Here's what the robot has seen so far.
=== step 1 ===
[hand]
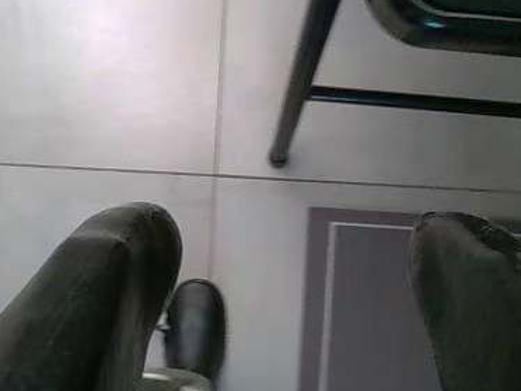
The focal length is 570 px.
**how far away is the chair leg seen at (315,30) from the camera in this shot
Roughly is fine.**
~38 centimeters

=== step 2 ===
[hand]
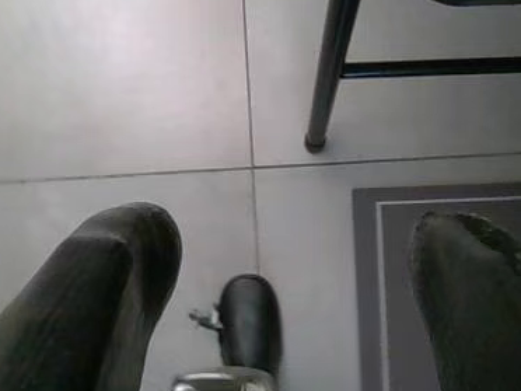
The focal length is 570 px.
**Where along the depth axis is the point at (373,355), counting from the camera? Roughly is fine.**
~64 centimeters

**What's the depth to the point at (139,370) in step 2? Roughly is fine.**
~8 centimeters

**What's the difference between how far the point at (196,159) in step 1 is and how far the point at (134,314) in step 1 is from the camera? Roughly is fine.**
~58 centimeters

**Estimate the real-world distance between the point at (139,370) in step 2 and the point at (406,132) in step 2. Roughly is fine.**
~59 centimeters

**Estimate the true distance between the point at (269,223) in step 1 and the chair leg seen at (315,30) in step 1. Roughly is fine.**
~31 centimeters

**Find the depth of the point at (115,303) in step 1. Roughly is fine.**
~7 centimeters

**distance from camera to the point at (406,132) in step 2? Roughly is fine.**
~64 centimeters

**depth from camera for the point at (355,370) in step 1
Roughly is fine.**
~65 centimeters

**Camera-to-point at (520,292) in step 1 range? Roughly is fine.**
~7 centimeters

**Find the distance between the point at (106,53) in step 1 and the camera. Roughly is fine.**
~65 centimeters

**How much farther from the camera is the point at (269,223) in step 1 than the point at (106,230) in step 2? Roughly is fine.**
58 centimeters

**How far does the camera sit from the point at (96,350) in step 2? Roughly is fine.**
~6 centimeters

